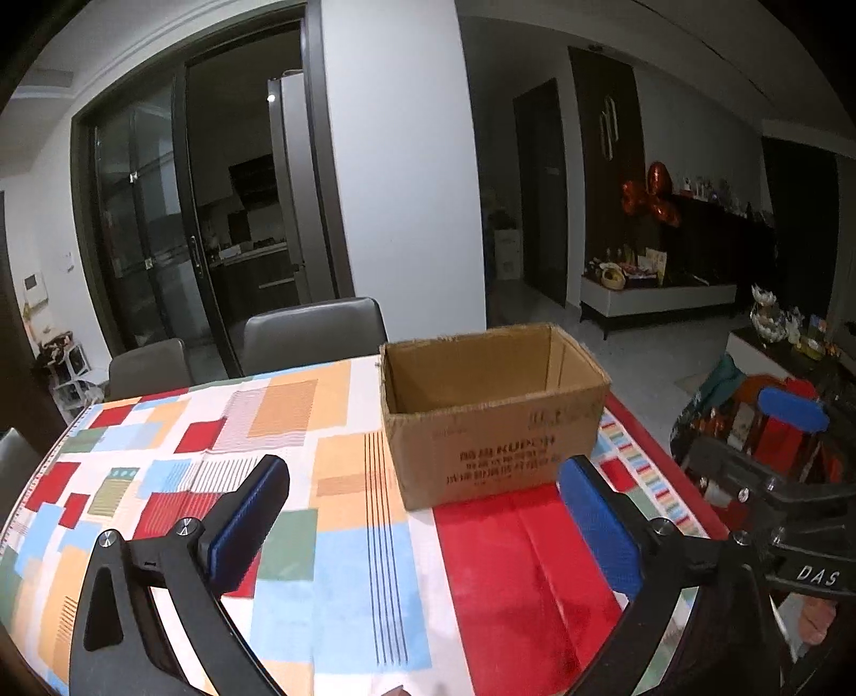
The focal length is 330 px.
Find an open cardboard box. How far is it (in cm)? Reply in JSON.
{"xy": [491, 423], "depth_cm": 29.9}
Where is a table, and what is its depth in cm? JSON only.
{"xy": [161, 455], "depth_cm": 46.4}
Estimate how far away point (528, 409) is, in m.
0.29
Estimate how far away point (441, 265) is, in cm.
141.0
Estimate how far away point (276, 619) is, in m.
0.24
